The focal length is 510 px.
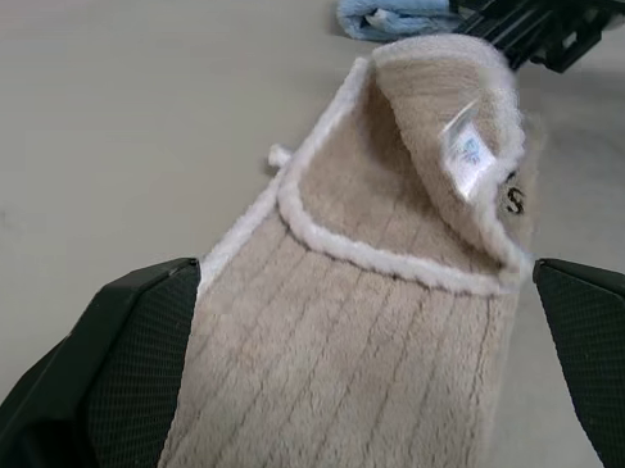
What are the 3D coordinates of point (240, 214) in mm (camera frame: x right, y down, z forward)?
(-32, -8, 227)

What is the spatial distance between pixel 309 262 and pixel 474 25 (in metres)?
0.141

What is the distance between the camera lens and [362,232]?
21.5cm

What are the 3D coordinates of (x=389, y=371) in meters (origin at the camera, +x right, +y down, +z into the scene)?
(0.025, 0.044, 0.163)

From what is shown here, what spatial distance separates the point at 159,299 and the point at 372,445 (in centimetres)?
9.0

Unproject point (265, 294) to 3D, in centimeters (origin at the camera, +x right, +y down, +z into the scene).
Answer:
(-1.7, 2.2, 18.6)

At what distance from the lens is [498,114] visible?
21.1cm

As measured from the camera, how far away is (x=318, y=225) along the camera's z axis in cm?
21.6

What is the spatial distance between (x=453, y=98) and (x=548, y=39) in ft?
0.190

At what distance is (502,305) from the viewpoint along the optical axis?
188 mm

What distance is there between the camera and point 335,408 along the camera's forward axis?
0.151 m

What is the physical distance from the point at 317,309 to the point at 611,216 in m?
0.164

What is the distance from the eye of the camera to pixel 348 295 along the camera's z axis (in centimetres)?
18.7

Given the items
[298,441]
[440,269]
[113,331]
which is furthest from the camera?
[440,269]

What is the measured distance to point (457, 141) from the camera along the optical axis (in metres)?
0.211

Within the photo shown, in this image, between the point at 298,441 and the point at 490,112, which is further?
the point at 490,112

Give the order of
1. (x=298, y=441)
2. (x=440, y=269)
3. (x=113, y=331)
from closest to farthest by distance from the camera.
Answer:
(x=113, y=331) < (x=298, y=441) < (x=440, y=269)

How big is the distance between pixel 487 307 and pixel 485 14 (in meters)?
0.143

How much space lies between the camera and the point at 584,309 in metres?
0.086

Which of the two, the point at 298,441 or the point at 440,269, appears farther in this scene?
the point at 440,269

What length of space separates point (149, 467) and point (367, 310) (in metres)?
0.115

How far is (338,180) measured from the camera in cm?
24.2

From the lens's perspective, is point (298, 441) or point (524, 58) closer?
point (298, 441)
